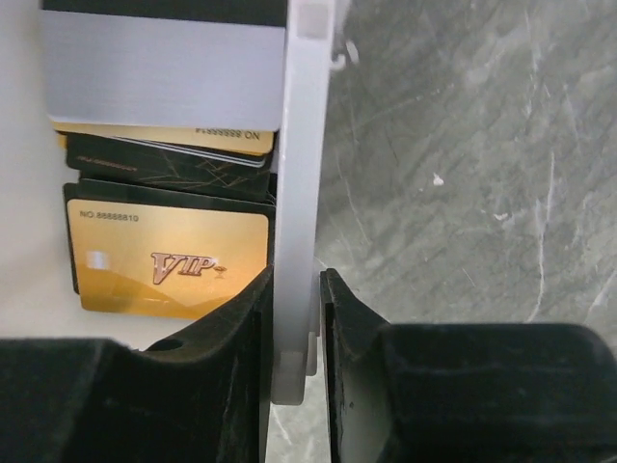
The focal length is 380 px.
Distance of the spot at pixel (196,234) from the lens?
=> about 16.1 cm
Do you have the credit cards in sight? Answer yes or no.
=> yes
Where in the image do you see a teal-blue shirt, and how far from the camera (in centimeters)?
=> no teal-blue shirt in this image
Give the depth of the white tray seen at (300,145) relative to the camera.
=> about 11.3 cm
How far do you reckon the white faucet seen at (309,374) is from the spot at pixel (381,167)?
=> can't see any white faucet
